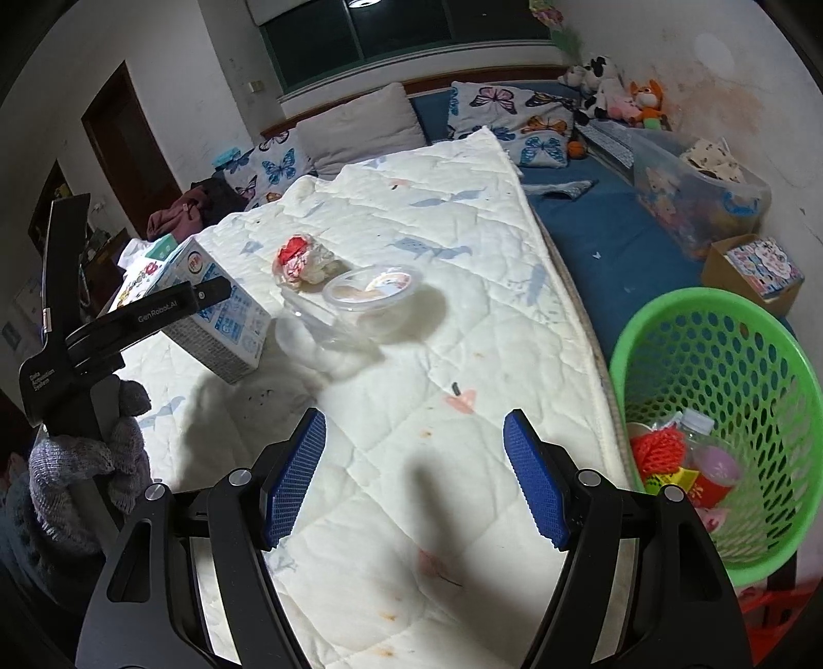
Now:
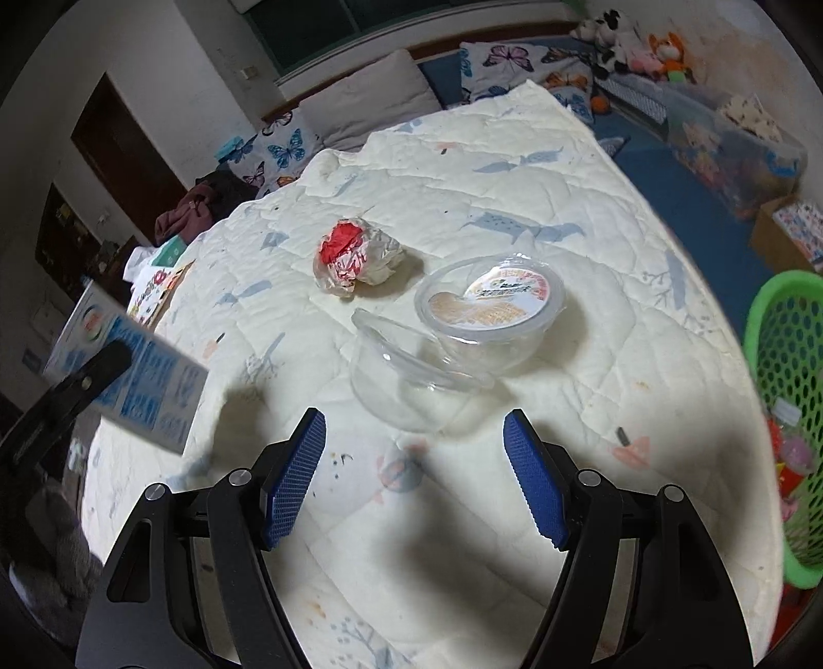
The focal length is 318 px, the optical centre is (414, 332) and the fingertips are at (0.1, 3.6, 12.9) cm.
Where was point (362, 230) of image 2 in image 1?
[308, 243]
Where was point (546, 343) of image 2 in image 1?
[410, 323]
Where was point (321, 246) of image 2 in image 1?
[279, 252]
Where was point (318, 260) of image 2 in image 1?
[276, 262]
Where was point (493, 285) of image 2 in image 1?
[382, 283]
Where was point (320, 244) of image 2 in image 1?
[279, 251]
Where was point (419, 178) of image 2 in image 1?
[369, 208]
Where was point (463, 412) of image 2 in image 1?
[346, 364]
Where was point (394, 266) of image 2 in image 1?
[329, 271]
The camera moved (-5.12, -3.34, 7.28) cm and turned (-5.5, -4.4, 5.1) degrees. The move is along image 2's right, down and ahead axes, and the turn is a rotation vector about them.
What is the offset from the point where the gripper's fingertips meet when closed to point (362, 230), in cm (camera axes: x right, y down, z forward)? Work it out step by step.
Same point in image 1: (308, 243)
Lens distortion: too large to triangulate
Depth by eye ≈ 19.9 cm
Right of the camera ≈ -3.4 cm
Down from the camera ≈ -6.7 cm
From the fingertips = (right, down, depth) - fingertips = (-3.4, -6.7, 19.9) - (0.1, 3.6, 12.9) = (-3.5, -10.3, 7.0) cm
Between the fingers? no
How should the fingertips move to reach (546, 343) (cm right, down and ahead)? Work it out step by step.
Same point in image 1: (410, 323)
Lens distortion: small
Without the rotation = (410, 323) rotated by (5.5, 4.4, -5.1) degrees = (432, 292)
Parallax in x = 432 - 546 = -114 px
Pixels from centre = 432 - 414 = 18 px
Depth = (focal length · move right - pixels from centre · move ahead) / parallax = (318 · (-5.12) - 18 · 7.28) / (-114) = (-1628.16 - 131.04) / (-114) = -1759.2 / (-114) = 15.4 cm
Right of the camera ≈ 6.8 cm
Down from the camera ≈ 0.6 cm
From the fingertips = (right, down, depth) - fingertips = (6.8, 0.6, 15.4) - (0.1, 3.6, 12.9) = (6.7, -3.0, 2.5) cm
Between the fingers? no
